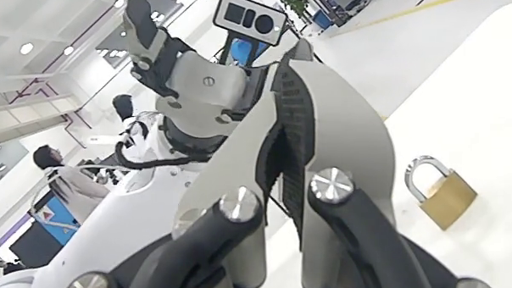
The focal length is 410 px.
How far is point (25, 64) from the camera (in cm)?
564.2
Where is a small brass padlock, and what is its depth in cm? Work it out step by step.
Pixel: (445, 196)
Edges: (419, 205), (455, 171)
Size in the image = sqrt((455 - 419)^2 + (205 - 171)^2) = 50 px
Physical size: about 4.4 cm
Depth = focal length * physical size / size in the image = 410 * 4.4 / 50 = 36.1 cm
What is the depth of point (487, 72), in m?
0.512
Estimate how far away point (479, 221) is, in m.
0.326
